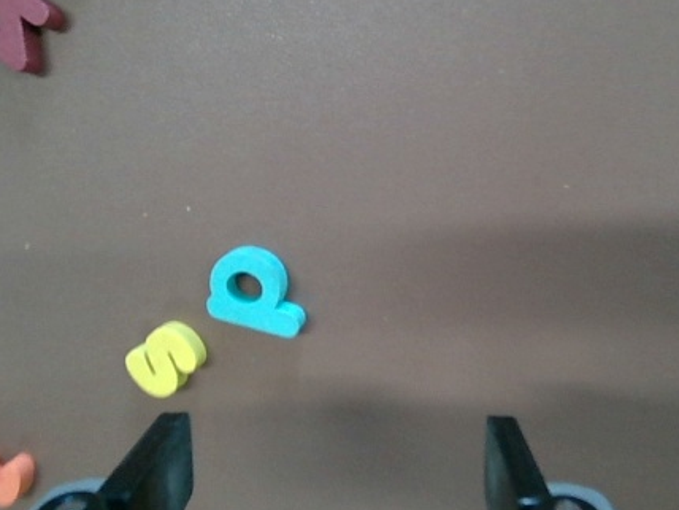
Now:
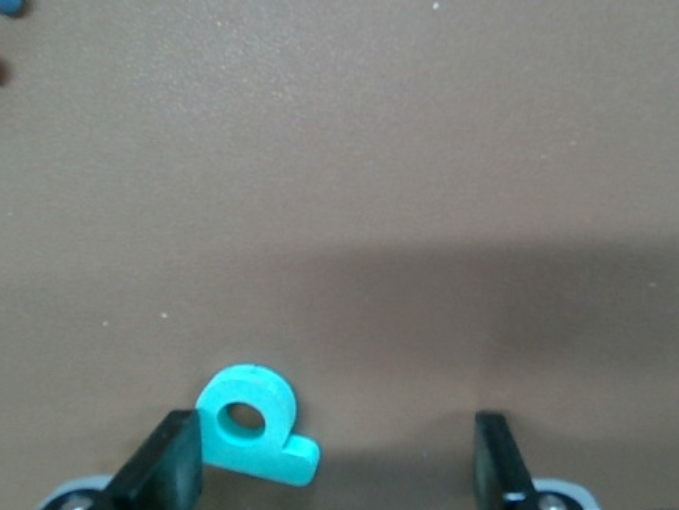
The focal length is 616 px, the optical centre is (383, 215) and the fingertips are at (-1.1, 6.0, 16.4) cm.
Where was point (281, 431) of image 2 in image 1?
[274, 296]
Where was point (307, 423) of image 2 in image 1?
[296, 295]
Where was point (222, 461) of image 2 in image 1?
[230, 317]
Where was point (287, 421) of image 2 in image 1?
[279, 289]
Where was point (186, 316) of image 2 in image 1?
[205, 210]
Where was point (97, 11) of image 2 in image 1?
out of view
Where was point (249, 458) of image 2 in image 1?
[250, 315]
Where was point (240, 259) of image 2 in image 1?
[244, 166]
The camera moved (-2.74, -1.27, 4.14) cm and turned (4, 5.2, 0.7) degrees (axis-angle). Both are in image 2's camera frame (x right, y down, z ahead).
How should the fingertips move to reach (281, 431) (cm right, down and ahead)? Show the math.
Same point in image 1: (274, 296)
Lens distortion: small
Corrected for the turn = (274, 296) rotated by (-4, -5.2, -0.7) degrees = (215, 344)
Shift in y = 344 − 431 = -87 px
Pixels from centre = 344 − 215 = 129 px
Depth = (focal length × move down − pixels from centre × move ahead) ÷ shift = (616 × (-1.27) − 129 × 4.14) ÷ (-87) = (-782.32 − 534.06) ÷ (-87) = -1316.38 ÷ (-87) = 15.1 cm
Right of the camera = (x − centre x) × depth ÷ focal length = (281 − 383) × 15.1 ÷ 616 = -2.5 cm
Down from the camera = (y − centre y) × depth ÷ focal length = (431 − 215) × 15.1 ÷ 616 = 5.3 cm
Offset = (right, down, depth) − fingertips = (-2.5, 5.3, 15.1) − (-1.1, 6.0, 16.4) = (-1.4, -0.7, -1.3) cm
Between the fingers? yes
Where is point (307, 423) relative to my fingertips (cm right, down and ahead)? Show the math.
Same point in image 1: (296, 295)
Lens distortion: small
Corrected for the turn = (296, 295) rotated by (-4, -5.2, -0.7) degrees = (238, 342)
Shift in y = 342 − 423 = -81 px
Pixels from centre = 342 − 215 = 127 px
Depth = (focal length × move down − pixels from centre × move ahead) ÷ shift = (616 × (-1.27) − 127 × 4.14) ÷ (-81) = (-782.32 − 525.78) ÷ (-81) = -1308.1 ÷ (-81) = 16.1 cm
Right of the camera = (x − centre x) × depth ÷ focal length = (307 − 383) × 16.1 ÷ 616 = -2.0 cm
Down from the camera = (y − centre y) × depth ÷ focal length = (423 − 215) × 16.1 ÷ 616 = 5.4 cm
Offset = (right, down, depth) − fingertips = (-2.0, 5.4, 16.1) − (-1.1, 6.0, 16.4) = (-0.9, -0.6, -0.3) cm
Between the fingers? yes
